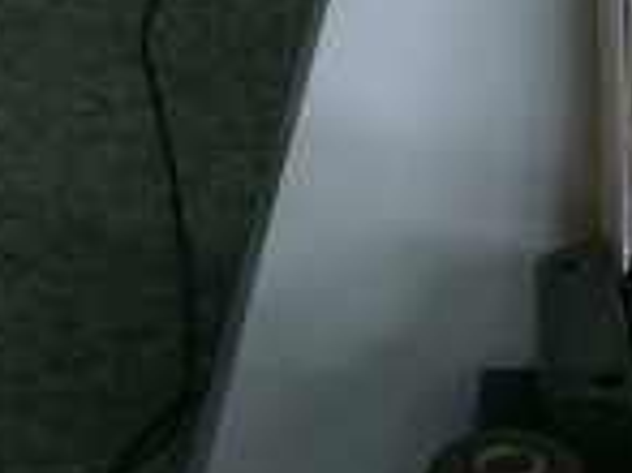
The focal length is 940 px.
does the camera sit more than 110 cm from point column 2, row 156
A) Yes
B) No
B
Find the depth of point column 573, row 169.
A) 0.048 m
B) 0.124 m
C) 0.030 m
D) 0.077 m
B
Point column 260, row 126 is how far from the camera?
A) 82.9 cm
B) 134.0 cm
A
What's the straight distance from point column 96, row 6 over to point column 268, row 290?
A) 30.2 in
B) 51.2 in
A
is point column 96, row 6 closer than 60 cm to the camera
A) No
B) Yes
A
